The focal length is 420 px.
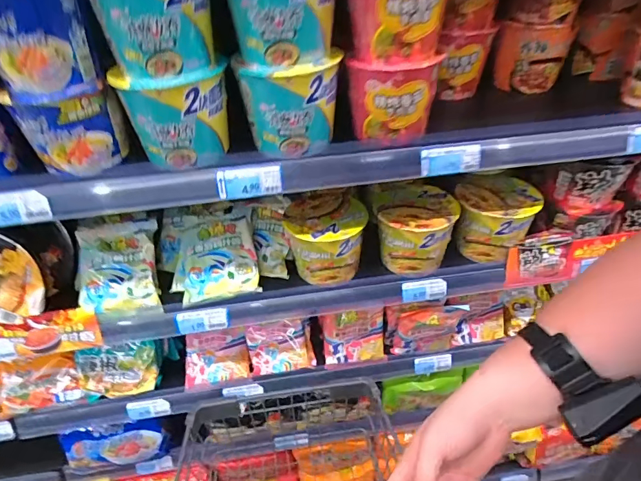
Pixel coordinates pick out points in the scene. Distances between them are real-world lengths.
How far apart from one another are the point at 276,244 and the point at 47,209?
0.35 metres

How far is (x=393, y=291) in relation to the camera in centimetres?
71.7

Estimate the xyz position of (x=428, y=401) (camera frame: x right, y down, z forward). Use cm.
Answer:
(24.5, 36.4, 94.9)

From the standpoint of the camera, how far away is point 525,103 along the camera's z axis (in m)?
0.70

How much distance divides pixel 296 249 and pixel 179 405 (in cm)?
41.4

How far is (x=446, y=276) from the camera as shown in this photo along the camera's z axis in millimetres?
723

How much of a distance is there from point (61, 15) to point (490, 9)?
0.54 metres

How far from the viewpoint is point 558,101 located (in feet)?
2.33

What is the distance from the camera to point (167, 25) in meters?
0.43

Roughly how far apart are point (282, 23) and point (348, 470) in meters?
1.03

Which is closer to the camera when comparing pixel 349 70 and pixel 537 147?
pixel 349 70

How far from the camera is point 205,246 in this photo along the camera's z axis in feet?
2.34

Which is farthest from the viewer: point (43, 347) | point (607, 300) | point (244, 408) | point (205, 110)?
point (244, 408)

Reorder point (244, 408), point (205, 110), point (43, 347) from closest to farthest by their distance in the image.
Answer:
point (205, 110) < point (43, 347) < point (244, 408)

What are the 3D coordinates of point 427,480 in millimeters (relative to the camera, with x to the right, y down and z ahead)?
(99, 222, 388)

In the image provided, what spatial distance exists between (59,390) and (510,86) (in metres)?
0.96

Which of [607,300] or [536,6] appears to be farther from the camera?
[536,6]

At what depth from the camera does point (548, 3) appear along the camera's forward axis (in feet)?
2.01

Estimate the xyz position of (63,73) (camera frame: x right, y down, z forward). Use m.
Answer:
(-0.285, -0.185, 0.465)

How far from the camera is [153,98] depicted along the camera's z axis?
0.47 metres

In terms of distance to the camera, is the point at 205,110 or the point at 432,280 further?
the point at 432,280

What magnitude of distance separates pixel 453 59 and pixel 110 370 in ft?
2.65

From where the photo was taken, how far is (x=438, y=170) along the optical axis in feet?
1.89
